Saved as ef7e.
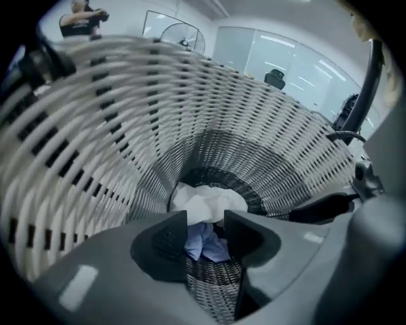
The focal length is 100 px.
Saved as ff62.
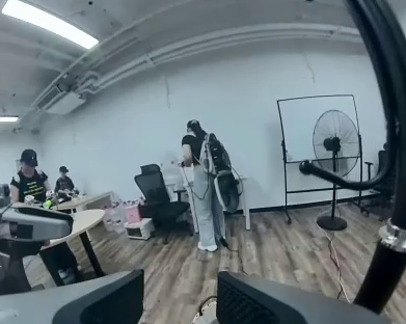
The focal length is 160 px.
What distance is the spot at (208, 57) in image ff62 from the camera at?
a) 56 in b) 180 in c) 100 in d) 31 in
c
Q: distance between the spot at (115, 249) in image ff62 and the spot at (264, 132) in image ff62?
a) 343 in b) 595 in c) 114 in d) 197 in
c
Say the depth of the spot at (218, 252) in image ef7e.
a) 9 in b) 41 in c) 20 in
a
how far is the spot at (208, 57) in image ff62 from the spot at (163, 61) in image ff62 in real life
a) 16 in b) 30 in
b
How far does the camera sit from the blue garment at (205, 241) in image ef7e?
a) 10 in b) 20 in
a
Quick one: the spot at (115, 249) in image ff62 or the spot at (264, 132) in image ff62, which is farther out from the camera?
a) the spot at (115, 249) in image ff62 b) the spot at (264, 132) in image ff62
b
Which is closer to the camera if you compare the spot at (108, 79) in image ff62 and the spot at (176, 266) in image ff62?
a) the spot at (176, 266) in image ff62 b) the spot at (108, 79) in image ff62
a
